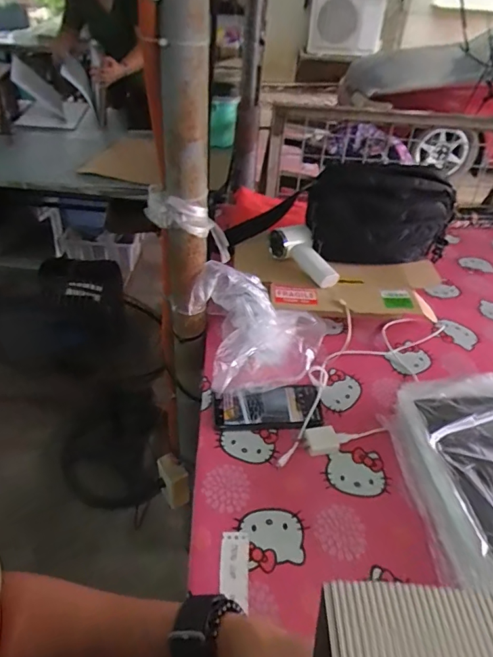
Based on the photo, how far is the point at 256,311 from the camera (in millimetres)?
761

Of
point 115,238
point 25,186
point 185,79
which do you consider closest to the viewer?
point 185,79

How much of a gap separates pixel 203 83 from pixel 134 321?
70.1 centimetres

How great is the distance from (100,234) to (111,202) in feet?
1.364

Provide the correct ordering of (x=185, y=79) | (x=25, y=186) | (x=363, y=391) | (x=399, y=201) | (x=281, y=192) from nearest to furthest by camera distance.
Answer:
(x=185, y=79), (x=363, y=391), (x=399, y=201), (x=281, y=192), (x=25, y=186)

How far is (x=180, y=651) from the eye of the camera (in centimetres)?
29.6

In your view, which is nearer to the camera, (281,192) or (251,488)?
(251,488)

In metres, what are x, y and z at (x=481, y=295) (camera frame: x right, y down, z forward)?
(0.496, -0.070, 0.953)

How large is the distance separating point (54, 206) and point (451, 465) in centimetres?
166.2

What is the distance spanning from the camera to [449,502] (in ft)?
1.701

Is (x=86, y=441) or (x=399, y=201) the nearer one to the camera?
(x=399, y=201)

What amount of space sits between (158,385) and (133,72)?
126.4 centimetres

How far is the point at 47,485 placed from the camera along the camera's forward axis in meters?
1.563

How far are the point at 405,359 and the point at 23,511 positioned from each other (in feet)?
4.482

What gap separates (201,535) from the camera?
0.537m

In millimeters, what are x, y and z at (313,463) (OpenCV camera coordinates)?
(91, 185, 618)

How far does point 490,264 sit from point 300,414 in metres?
0.674

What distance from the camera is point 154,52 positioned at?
0.534 meters

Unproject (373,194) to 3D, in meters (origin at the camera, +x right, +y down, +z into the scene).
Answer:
(0.227, -0.241, 0.809)

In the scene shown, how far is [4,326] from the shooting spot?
1103mm

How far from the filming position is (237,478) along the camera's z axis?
0.601 meters

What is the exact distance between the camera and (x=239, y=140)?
1.145m

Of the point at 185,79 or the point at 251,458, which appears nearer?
the point at 185,79
